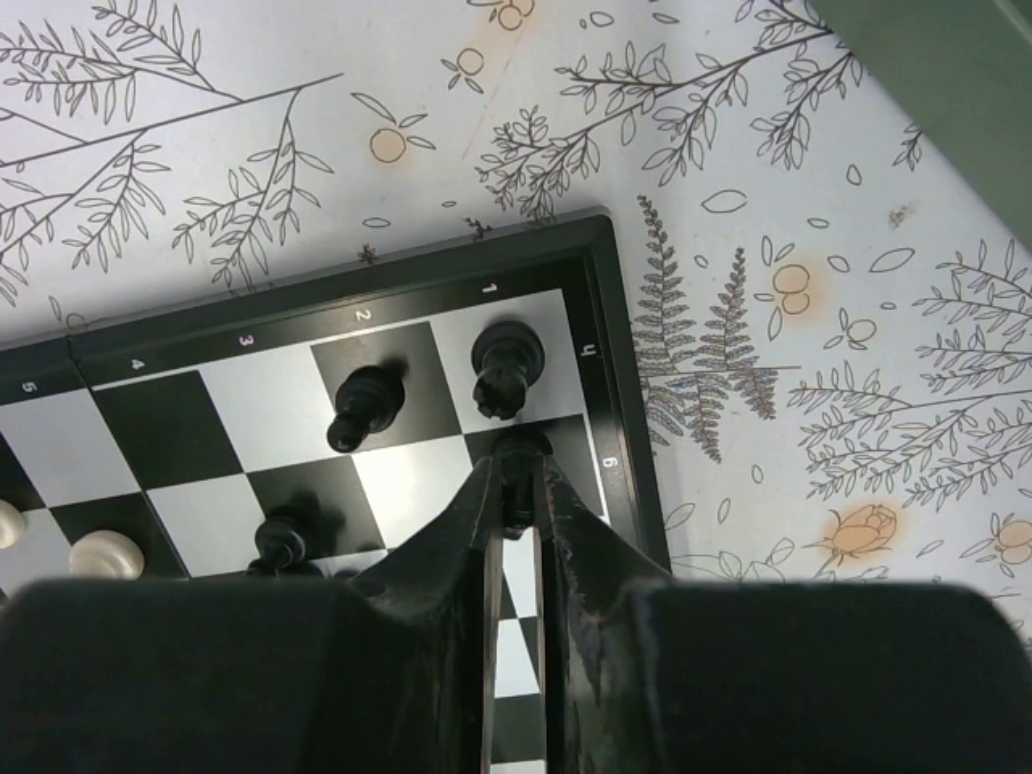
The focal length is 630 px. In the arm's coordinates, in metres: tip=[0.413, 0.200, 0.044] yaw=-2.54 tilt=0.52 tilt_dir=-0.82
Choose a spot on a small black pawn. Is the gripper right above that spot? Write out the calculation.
Small black pawn: at (371, 395)
Going straight down, the gripper lands at: (516, 470)
Gap right in the picture ~ -0.036 m
Gap up in the picture ~ 0.016 m
Picture right, in the arm's axes = (cos(yaw), sin(yaw)) = (cos(-2.54), sin(-2.54)) = (-0.824, -0.566)
Picture up, in the arm's axes = (-sin(yaw), cos(yaw)) = (0.566, -0.824)
Move = gap right * picture right + gap up * picture up = -0.036 * (-0.824, -0.566) + 0.016 * (0.566, -0.824) = (0.039, 0.007) m
Goal = tip + move = (0.413, 0.200) + (0.039, 0.007) = (0.452, 0.207) m
Distance to move = sqrt(0.039**2 + 0.007**2) = 0.040 m
Lined up (within 0.02 m)? 0.040 >= 0.02, so no
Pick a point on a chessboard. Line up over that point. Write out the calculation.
Chessboard: at (170, 428)
Going straight down, the gripper lands at: (516, 470)
Gap right in the picture ~ -0.095 m
Gap up in the picture ~ 0.003 m
Picture right, in the arm's axes = (cos(yaw), sin(yaw)) = (cos(-2.54), sin(-2.54)) = (-0.824, -0.566)
Picture up, in the arm's axes = (-sin(yaw), cos(yaw)) = (0.566, -0.824)
Move = gap right * picture right + gap up * picture up = -0.095 * (-0.824, -0.566) + 0.003 * (0.566, -0.824) = (0.080, 0.051) m
Goal = tip + move = (0.413, 0.200) + (0.080, 0.051) = (0.493, 0.251) m
Distance to move = sqrt(0.080**2 + 0.051**2) = 0.095 m
Lined up to begin with (within 0.02 m)? 0.095 >= 0.02, so no
